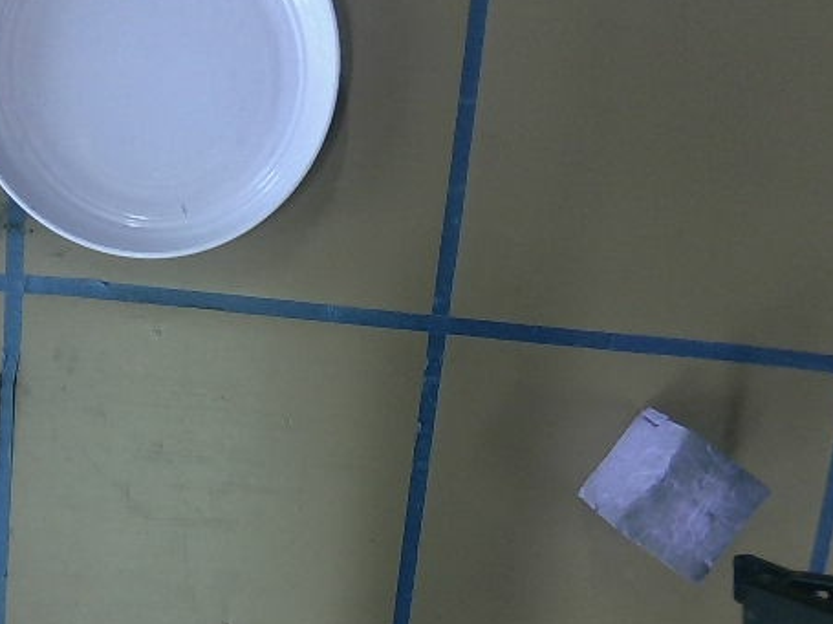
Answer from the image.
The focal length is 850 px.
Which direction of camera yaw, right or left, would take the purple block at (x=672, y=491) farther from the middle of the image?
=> left
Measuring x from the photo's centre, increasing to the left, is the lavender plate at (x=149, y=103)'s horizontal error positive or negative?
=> positive
